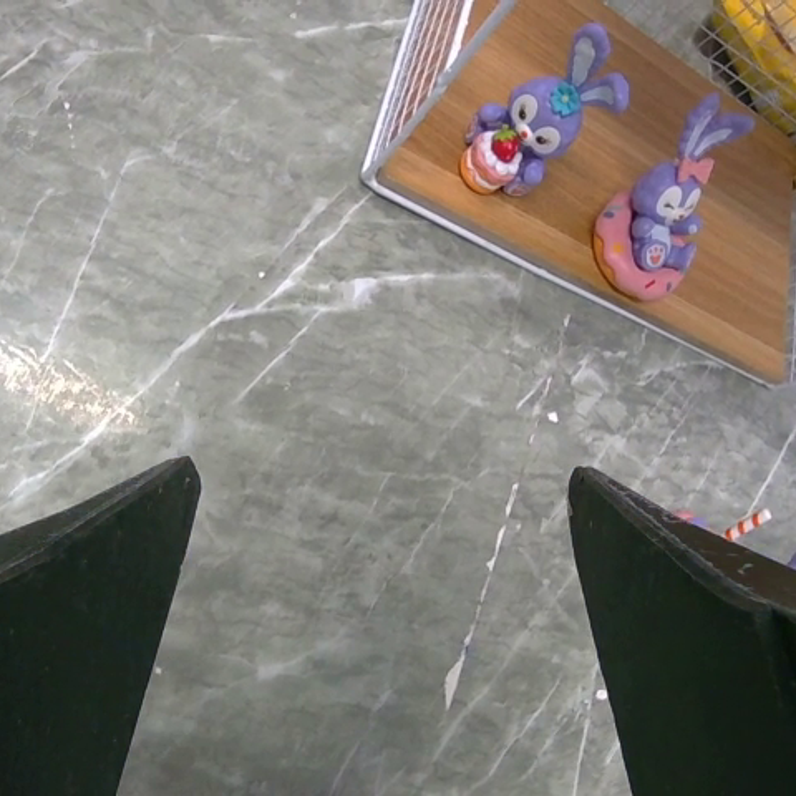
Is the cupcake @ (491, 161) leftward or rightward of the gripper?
Right
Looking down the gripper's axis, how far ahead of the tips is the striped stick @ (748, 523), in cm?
Roughly 11.1 cm
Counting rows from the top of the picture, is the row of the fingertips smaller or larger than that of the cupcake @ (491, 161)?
Larger
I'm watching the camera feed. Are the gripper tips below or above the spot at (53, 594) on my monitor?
Above
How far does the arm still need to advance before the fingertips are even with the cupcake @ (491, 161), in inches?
Roughly 8.0 in
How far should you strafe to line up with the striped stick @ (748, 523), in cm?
21.0 cm to the right
